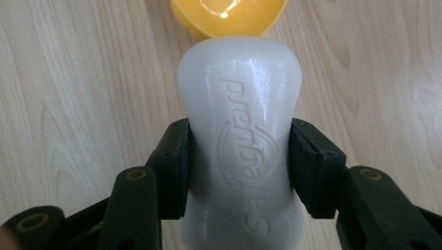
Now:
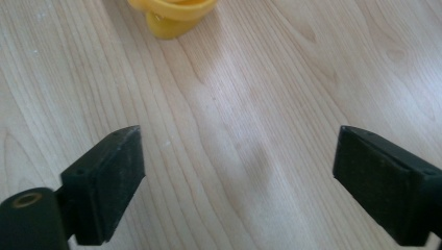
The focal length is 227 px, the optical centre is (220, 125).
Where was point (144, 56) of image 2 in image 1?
[174, 54]
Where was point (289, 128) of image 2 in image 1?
hidden
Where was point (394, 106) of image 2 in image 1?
[406, 148]
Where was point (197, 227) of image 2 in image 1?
hidden
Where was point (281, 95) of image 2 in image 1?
[299, 117]
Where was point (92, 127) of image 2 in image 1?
[117, 116]
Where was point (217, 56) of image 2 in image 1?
hidden
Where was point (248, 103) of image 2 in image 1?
hidden
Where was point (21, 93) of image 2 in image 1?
[57, 71]
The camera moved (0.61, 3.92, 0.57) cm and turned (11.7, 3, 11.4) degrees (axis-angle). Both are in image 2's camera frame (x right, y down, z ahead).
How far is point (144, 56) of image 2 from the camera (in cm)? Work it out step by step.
Same point in image 1: (174, 54)
Lens distortion: small
With the camera's turn undone = (174, 54) rotated by (-11.7, -3, -11.4) degrees = (155, 113)
Parallax in y = 113 - 56 = 57 px
Pixels from centre = 113 - 125 = -12 px
Depth = (focal length * move down - pixels from centre * move ahead) / parallax = (227 * 3.92 - (-12) * 0.57) / 57 = (889.84 - (-6.84)) / 57 = 896.68 / 57 = 15.7 cm
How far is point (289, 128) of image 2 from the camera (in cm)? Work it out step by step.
Same point in image 1: hidden, so can't triangulate
Estimated depth ~ 15.9 cm
